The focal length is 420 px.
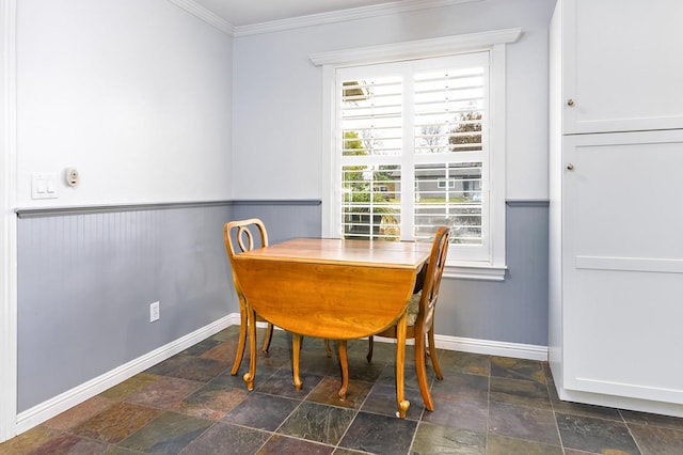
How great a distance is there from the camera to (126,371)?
2.35 meters

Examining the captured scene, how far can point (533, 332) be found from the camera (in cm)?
264

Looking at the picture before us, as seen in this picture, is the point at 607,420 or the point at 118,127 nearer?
the point at 607,420

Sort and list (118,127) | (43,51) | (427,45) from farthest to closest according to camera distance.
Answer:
(427,45) → (118,127) → (43,51)

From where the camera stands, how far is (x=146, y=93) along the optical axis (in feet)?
8.18

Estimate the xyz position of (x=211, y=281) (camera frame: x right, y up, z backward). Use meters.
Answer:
(-0.97, -0.40, -3.12)

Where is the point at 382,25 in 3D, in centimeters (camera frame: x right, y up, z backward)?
(28, 139, -287)

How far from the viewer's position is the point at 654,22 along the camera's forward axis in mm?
1892

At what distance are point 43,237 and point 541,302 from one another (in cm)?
274

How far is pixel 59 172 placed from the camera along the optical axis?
197 cm

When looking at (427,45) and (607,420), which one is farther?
(427,45)

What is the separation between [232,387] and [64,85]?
1709 mm

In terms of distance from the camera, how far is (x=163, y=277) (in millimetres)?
2654

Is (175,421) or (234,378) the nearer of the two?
(175,421)

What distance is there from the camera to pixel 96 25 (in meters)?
2.14

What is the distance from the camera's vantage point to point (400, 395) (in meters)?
1.93

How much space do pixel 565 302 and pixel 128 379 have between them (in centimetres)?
236

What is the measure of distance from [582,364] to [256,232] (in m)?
2.30

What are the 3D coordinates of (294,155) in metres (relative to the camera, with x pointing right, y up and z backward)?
(-0.36, 0.54, -3.14)

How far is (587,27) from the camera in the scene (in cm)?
198

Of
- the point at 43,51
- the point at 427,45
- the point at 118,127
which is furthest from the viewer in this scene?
the point at 427,45

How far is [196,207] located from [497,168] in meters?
2.04

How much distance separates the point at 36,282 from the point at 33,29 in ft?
3.66
